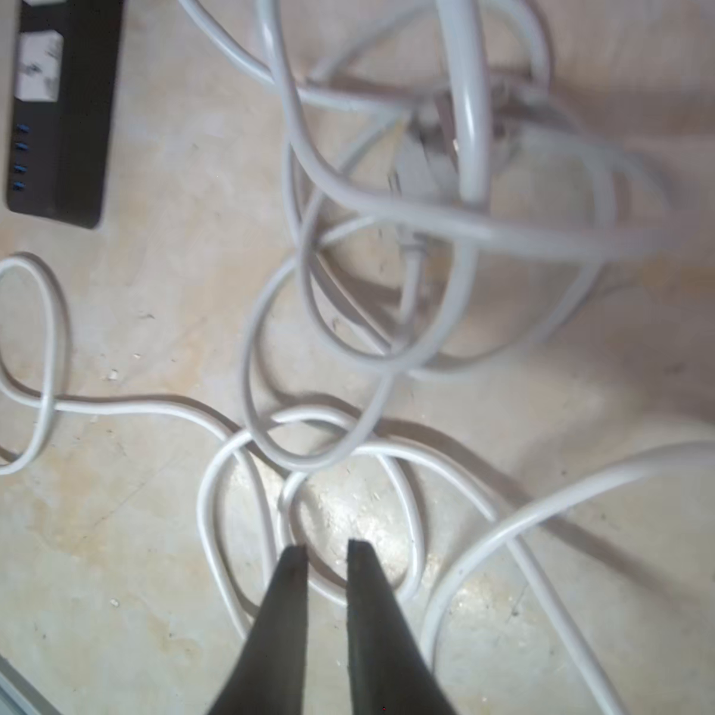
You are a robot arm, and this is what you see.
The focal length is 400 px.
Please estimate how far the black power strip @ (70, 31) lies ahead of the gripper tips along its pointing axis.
8.3 in.

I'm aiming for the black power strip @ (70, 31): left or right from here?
Left.

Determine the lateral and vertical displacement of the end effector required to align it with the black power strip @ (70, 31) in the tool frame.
Left by 5.6 in, up by 5.4 in.

